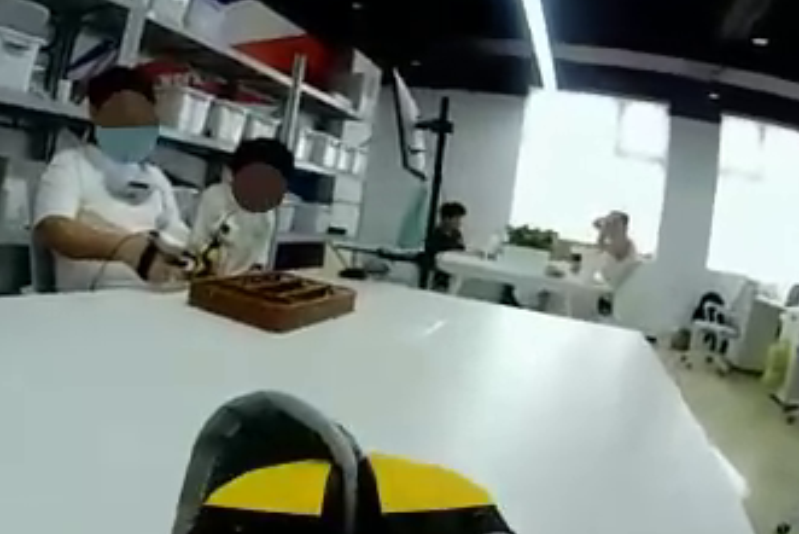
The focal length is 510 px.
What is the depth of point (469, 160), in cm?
591.8
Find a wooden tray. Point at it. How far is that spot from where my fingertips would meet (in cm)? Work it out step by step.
Where the fingertips would meet: pixel (331, 429), depth ≈ 12.4 cm
Wooden tray: pixel (276, 303), depth ≈ 98.6 cm
Ahead = object depth - fingertip depth = 98.6 - 12.4 = 86.2 cm
Right of the fingertips ≈ -12.5 cm
Down from the fingertips ≈ 8.8 cm
Total distance = sqrt(ahead^2 + right^2 + down^2) = sqrt(86.2^2 + (-12.5)^2 + 8.8^2) = 87.5 cm
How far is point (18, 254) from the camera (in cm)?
239.9
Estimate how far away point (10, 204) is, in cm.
200.1
